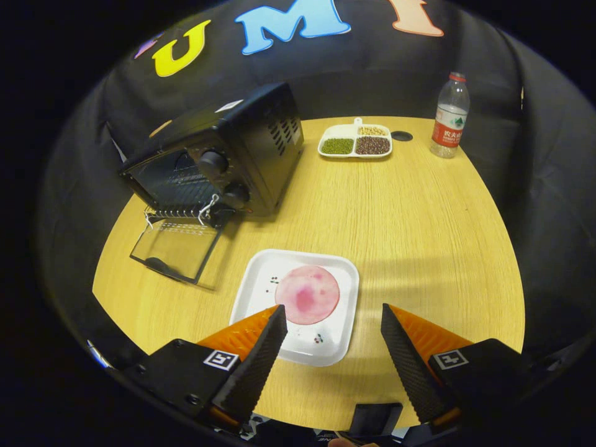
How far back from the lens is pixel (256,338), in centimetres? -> 9.3
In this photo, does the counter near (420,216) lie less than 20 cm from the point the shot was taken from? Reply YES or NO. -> NO
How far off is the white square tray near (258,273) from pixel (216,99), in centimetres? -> 69.5
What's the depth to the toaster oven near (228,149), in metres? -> 0.206
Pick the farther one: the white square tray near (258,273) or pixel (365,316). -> white square tray near (258,273)
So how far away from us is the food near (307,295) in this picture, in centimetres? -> 22.3
